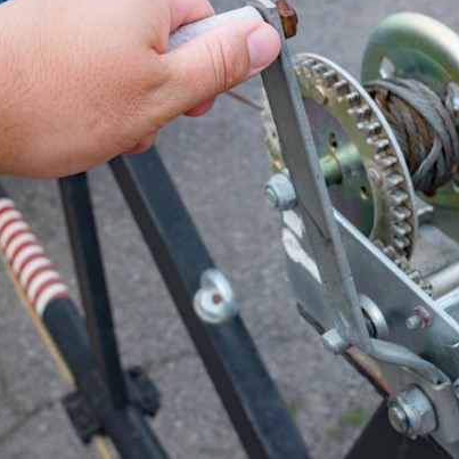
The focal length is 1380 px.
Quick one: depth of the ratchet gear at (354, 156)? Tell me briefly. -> About 27.7 in from the camera.
